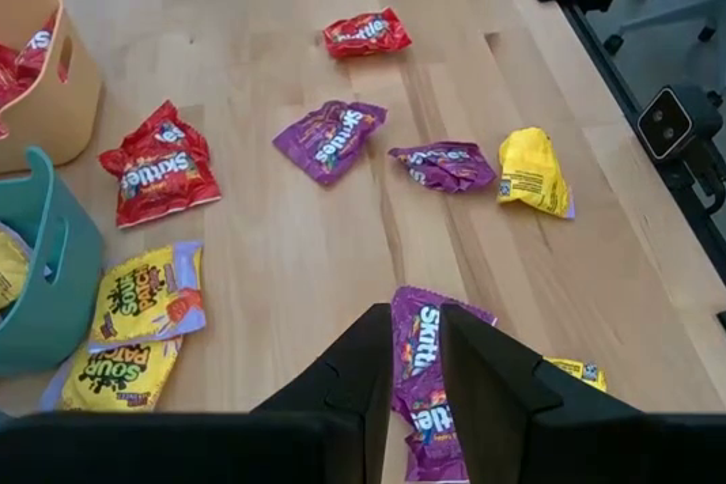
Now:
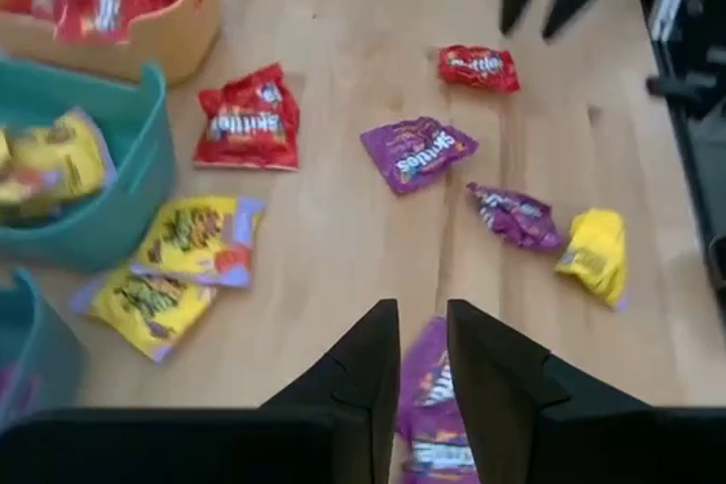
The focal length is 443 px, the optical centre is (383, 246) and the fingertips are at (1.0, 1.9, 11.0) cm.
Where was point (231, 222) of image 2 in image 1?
[172, 270]
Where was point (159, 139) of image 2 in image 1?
[69, 218]
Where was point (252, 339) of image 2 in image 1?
[229, 374]
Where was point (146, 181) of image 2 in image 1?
[70, 263]
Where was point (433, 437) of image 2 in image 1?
[428, 403]
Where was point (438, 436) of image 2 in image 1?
[433, 400]
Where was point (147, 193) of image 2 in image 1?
[78, 274]
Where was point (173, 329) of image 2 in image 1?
[149, 393]
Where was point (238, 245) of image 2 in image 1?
[186, 290]
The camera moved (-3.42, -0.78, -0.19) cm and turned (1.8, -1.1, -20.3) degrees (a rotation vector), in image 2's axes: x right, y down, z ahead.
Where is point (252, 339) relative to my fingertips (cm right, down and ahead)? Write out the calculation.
Match in image 1: (229, 374)
Lens distortion: small
Without the rotation = (229, 374) rotated by (-1.8, 1.1, 20.3) degrees = (200, 328)
Disparity in x = 200 - 252 = -52 px
Pixels from centre = 200 - 383 = -183 px
Depth = (focal length * move right - pixels from centre * move ahead) / disparity = (443 * (-3.42) - (-183) * (-0.19)) / (-52) = (-1515.06 - 34.77) / (-52) = -1549.83 / (-52) = 29.8 cm
Right of the camera = (x - centre x) * depth / focal length = (252 - 383) * 29.8 / 443 = -8.8 cm
Down from the camera = (y - centre y) * depth / focal length = (339 - 246) * 29.8 / 443 = 6.3 cm
Offset = (right, down, depth) - fingertips = (-8.8, 6.3, 29.8) - (1.0, 1.9, 11.0) = (-9.8, 4.4, 18.8) cm
Between the fingers? no
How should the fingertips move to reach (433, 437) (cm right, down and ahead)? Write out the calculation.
Match in image 1: (428, 403)
Lens distortion: small
Without the rotation = (428, 403) rotated by (-1.8, 1.1, 20.3) degrees = (376, 426)
Disparity in x = 376 - 433 = -57 px
Pixels from centre = 376 - 383 = -7 px
Depth = (focal length * move right - pixels from centre * move ahead) / disparity = (443 * (-3.42) - (-7) * (-0.19)) / (-57) = (-1515.06 - 1.33) / (-57) = -1516.39 / (-57) = 26.6 cm
Right of the camera = (x - centre x) * depth / focal length = (433 - 383) * 26.6 / 443 = 3.0 cm
Down from the camera = (y - centre y) * depth / focal length = (437 - 246) * 26.6 / 443 = 11.5 cm
Offset = (right, down, depth) - fingertips = (3.0, 11.5, 26.6) - (1.0, 1.9, 11.0) = (2.0, 9.6, 15.6) cm
Between the fingers? no
